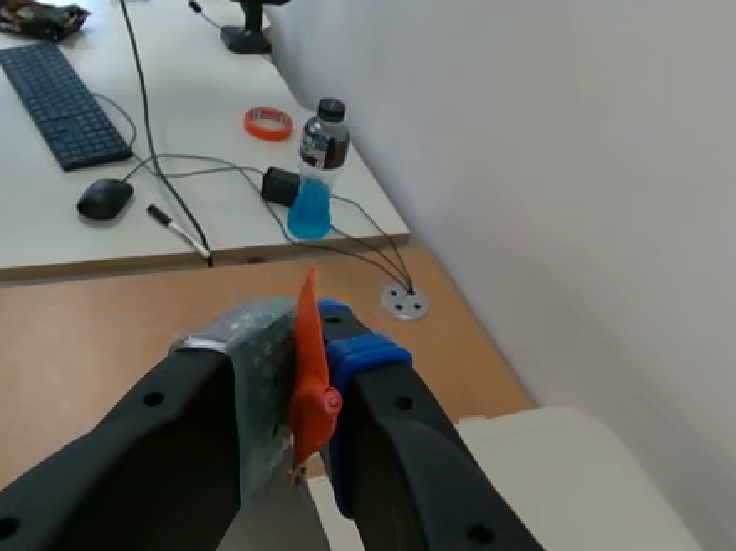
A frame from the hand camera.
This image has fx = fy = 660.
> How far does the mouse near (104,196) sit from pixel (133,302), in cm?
19.3 cm
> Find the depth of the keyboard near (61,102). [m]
1.141 m
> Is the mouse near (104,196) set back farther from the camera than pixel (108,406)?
yes
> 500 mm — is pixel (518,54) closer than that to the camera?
no
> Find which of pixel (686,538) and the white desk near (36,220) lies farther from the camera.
the white desk near (36,220)
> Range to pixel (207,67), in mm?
1378 mm
